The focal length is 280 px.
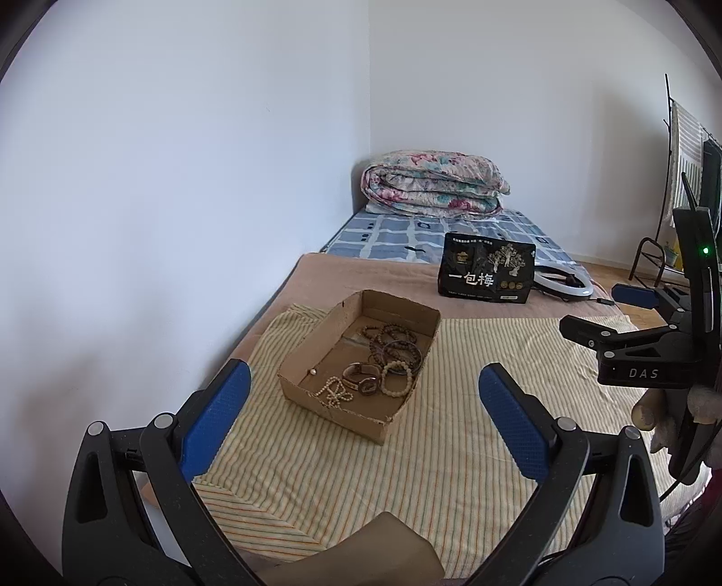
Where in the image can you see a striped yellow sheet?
[474,405]

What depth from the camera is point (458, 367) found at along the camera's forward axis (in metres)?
0.438

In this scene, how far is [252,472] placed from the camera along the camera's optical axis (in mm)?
270

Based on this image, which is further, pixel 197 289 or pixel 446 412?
pixel 197 289

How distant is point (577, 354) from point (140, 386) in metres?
0.760

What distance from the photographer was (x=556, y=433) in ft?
0.205

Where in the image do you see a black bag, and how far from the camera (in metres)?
(487, 273), 0.608 metres

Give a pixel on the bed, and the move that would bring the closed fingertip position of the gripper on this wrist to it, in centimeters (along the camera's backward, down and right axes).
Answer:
[361,270], offset (-63.1, -7.4, 0.0)

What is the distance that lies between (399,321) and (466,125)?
154.0 centimetres

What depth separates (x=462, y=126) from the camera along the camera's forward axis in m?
1.469

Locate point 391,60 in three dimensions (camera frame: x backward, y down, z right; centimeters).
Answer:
(-133.5, -142.2, 19.3)

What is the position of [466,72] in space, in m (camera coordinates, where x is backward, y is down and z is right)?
(-1.281, -1.339, 0.664)

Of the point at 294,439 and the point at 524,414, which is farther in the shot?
the point at 294,439

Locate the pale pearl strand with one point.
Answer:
(335,390)

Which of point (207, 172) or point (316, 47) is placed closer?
point (207, 172)

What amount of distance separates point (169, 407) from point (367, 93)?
69.57 inches

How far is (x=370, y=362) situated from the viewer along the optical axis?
449 mm

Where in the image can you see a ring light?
[565, 281]

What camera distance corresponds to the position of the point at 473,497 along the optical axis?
23.9 centimetres

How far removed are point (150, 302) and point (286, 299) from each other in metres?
0.348

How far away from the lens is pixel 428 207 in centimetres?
130.8

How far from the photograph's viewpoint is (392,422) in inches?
11.71

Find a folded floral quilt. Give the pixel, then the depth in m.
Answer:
(433, 185), 1.260 m
